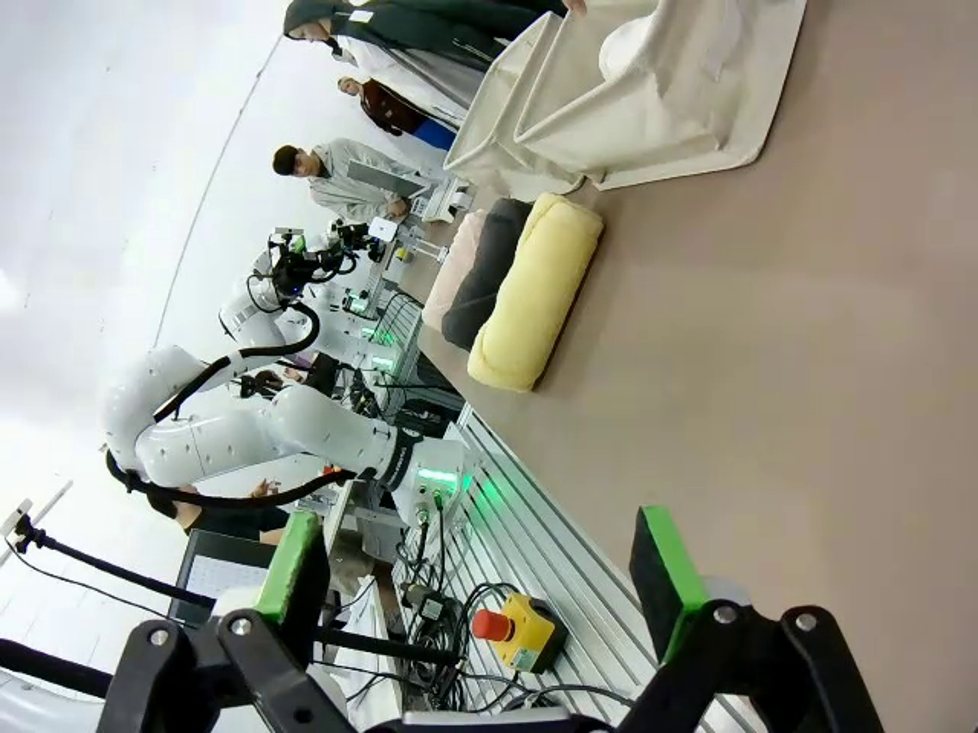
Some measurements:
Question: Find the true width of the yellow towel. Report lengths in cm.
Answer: 7.9 cm

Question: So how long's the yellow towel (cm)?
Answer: 20.7 cm

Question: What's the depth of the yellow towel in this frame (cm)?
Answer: 55.9 cm

